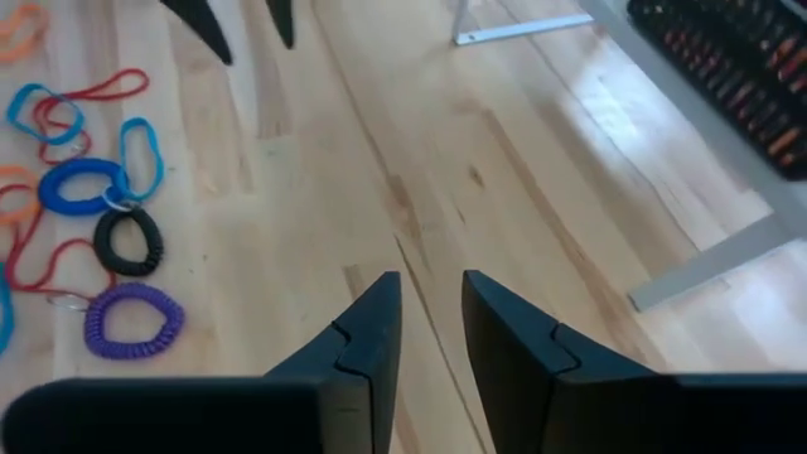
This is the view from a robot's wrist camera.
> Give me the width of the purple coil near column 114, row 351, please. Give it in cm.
Around 5.7 cm across.
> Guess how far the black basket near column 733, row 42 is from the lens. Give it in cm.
Depth: 18.1 cm.
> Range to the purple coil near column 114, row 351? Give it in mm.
Depth: 241 mm.
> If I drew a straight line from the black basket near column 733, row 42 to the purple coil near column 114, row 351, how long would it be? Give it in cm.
Close to 35.9 cm.
